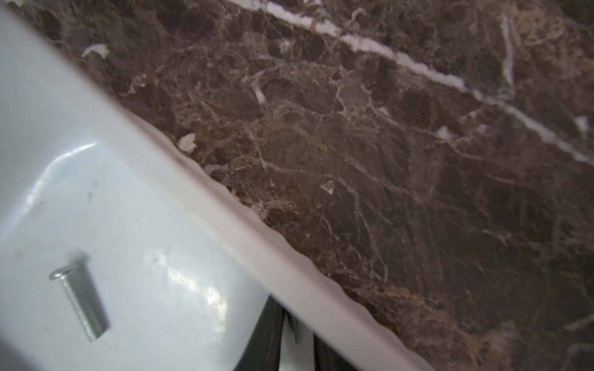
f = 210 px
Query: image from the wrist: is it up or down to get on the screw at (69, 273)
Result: up
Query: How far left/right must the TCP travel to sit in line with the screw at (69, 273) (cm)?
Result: 10.4 to the left
